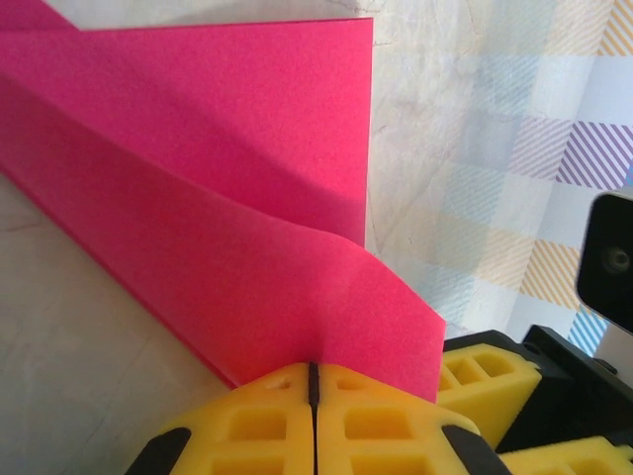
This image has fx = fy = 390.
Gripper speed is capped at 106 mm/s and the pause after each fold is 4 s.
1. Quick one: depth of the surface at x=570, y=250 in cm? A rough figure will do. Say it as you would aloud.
fifty-four centimetres
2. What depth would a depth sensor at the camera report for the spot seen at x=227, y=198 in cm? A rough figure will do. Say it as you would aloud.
six centimetres
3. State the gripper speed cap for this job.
The gripper speed is capped at 106 mm/s.
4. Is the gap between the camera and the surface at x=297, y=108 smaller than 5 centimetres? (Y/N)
N
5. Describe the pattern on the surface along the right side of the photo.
Pastel checks with diagonal stripes
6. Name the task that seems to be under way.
Folding a sheet of paper
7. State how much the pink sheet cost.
Can't tell from the photo
